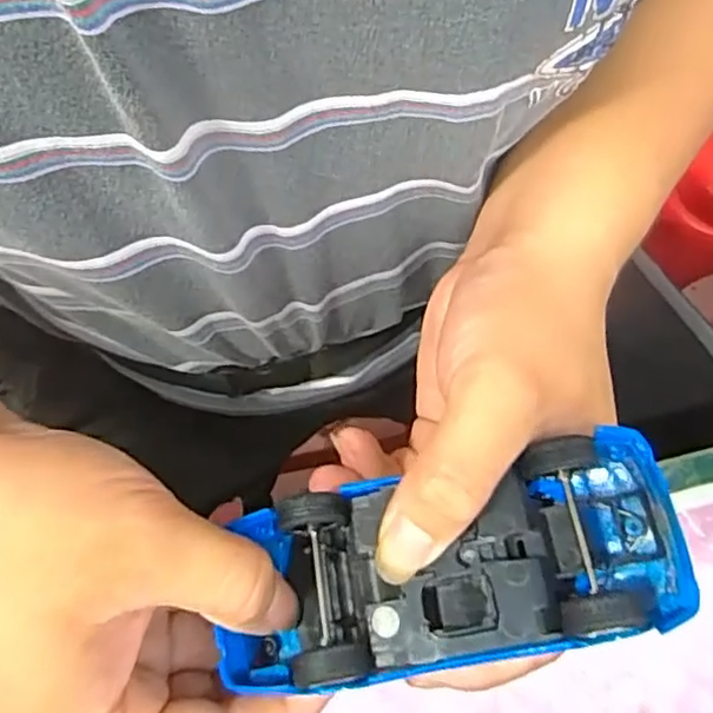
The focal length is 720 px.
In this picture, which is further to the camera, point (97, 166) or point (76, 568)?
point (97, 166)

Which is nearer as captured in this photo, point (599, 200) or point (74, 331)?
point (599, 200)

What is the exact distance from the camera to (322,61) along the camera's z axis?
205mm

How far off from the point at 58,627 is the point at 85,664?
12 mm

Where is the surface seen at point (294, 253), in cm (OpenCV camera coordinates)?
(-2.4, -4.0, 27.6)

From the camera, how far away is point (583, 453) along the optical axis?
20.2 centimetres

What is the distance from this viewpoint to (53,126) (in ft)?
0.640

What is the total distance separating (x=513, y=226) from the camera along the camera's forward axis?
25.0 centimetres

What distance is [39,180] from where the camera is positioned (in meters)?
0.210

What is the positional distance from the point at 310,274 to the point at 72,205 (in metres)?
0.099

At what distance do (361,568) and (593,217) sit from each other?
13.8cm

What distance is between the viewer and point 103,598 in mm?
190

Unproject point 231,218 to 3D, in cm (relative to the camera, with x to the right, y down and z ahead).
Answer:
(-4.3, -4.8, 24.5)

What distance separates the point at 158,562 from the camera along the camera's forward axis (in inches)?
7.67

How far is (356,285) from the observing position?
0.314 meters

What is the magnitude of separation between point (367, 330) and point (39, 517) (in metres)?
0.189

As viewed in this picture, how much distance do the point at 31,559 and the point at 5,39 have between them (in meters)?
0.127

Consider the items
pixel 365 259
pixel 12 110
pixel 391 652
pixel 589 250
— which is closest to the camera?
pixel 12 110

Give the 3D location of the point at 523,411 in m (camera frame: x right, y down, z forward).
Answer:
(0.046, 0.014, 0.200)

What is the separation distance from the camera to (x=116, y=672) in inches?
7.79

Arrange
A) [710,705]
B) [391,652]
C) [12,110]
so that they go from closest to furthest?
[12,110] < [391,652] < [710,705]

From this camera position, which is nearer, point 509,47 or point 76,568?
point 76,568
